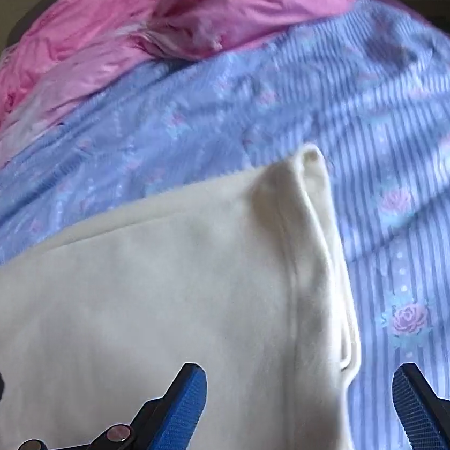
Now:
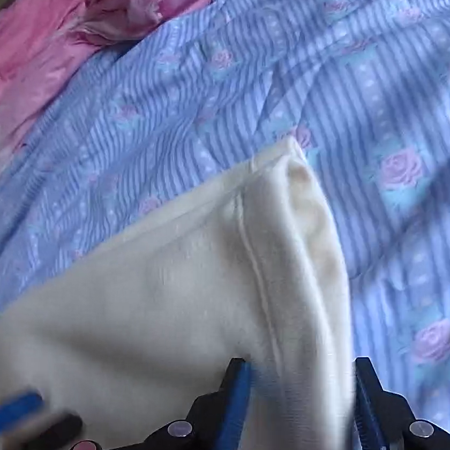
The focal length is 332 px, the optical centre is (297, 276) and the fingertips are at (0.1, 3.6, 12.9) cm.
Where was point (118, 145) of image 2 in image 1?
[163, 145]
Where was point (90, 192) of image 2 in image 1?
[130, 178]
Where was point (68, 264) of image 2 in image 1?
[87, 225]
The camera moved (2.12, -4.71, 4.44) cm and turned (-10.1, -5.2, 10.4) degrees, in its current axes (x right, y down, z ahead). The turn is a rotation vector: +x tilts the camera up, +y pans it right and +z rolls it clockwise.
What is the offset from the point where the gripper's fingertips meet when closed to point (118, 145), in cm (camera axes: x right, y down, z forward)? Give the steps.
Same point in image 1: (163, 145)
Lens distortion: too large to triangulate
Depth by eye ~ 25.1 cm
Right of the camera ~ -16.1 cm
Down from the camera ~ -11.9 cm
From the fingertips = (right, down, depth) - fingertips = (-16.1, -11.9, 25.1) - (0.1, 3.6, 12.9) = (-16.2, -15.5, 12.2) cm
Is that point where the fingertips would close? no
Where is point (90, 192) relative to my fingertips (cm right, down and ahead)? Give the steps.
Same point in image 1: (130, 178)
Lens distortion: too large to triangulate
Depth by eye ~ 25.1 cm
Right of the camera ~ -18.7 cm
Down from the camera ~ -7.6 cm
From the fingertips = (right, down, depth) - fingertips = (-18.7, -7.6, 25.1) - (0.1, 3.6, 12.9) = (-18.8, -11.2, 12.2) cm
Is that point where the fingertips would close? no
